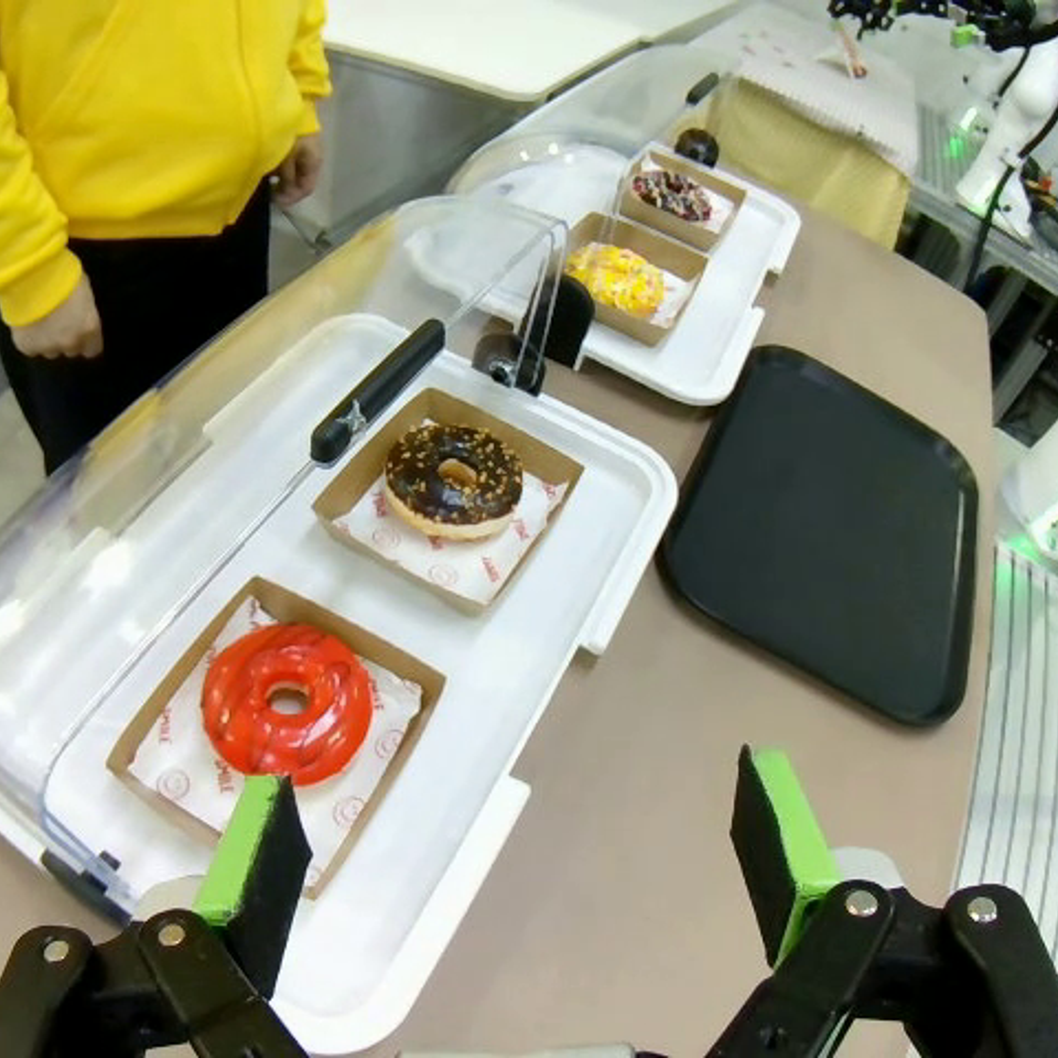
- the chocolate donut near column 452, row 479 physical width: 8.9 cm
- the red-glazed donut near column 307, row 743 depth (from camera): 39.2 cm
- measured depth of the chocolate donut near column 452, row 479: 52.4 cm
